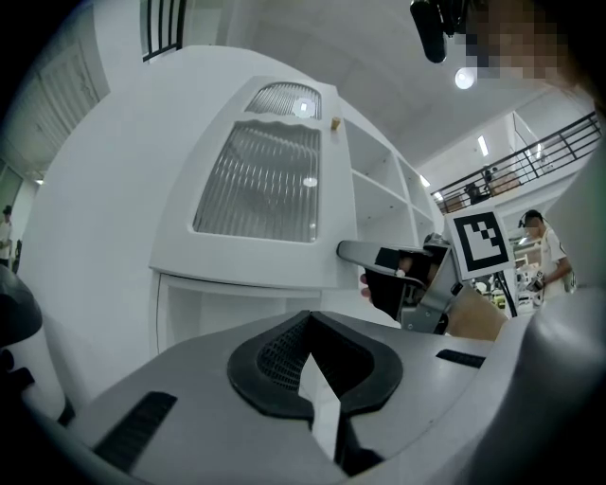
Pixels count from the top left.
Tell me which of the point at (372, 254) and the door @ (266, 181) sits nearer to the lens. The point at (372, 254).
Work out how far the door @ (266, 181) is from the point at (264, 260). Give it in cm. 13.0 cm.
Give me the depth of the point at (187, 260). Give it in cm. 15.5 cm.
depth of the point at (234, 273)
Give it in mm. 164 mm.
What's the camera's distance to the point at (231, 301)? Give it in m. 0.363 m.
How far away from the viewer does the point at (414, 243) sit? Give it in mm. 453 mm.
